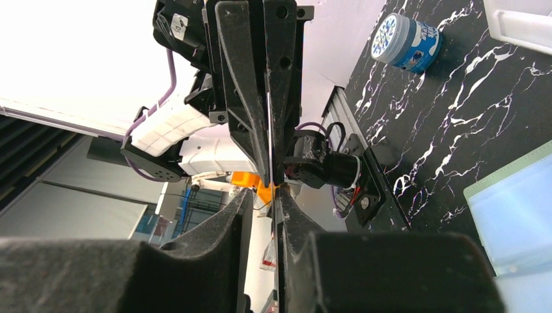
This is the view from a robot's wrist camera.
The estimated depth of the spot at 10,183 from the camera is 116 inches.
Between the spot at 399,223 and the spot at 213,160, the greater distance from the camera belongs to the spot at 213,160.
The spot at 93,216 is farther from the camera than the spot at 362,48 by 99 inches.
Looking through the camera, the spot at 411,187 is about 14 inches away.
